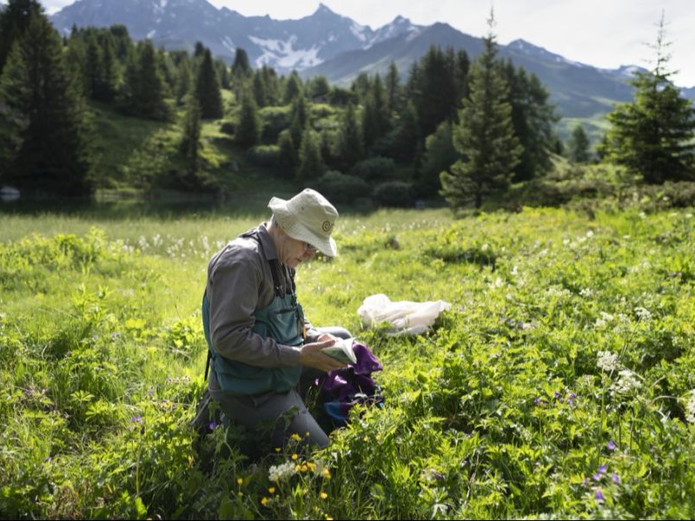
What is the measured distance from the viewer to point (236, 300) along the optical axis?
3.23 meters

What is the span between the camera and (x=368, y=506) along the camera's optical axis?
291 cm

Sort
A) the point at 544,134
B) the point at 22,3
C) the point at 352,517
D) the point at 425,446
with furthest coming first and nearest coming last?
the point at 22,3
the point at 544,134
the point at 425,446
the point at 352,517

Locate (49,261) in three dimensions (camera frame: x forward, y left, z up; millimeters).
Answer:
(8876, 5661, -24)

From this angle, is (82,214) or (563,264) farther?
(82,214)

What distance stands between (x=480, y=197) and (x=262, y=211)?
45.8 feet

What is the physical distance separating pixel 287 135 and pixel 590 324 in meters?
62.9

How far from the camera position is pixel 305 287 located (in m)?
8.72

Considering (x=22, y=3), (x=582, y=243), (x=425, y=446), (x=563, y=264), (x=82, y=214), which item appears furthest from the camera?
(x=22, y=3)

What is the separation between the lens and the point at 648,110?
19.1m

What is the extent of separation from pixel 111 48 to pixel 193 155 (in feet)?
116

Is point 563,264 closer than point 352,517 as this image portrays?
No

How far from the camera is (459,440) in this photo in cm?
351

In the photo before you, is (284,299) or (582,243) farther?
(582,243)

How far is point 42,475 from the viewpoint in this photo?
9.55 feet

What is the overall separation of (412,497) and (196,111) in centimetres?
6159

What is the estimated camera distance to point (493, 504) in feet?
9.03

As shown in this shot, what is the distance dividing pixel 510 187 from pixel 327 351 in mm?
25904

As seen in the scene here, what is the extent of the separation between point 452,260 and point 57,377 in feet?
25.2

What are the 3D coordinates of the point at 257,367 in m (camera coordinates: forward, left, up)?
(3.50, 0.68, -0.81)

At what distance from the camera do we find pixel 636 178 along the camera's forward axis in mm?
19332

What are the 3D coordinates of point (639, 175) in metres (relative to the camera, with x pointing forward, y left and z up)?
(19.42, -12.41, 3.60)

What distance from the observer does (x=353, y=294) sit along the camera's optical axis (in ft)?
26.5
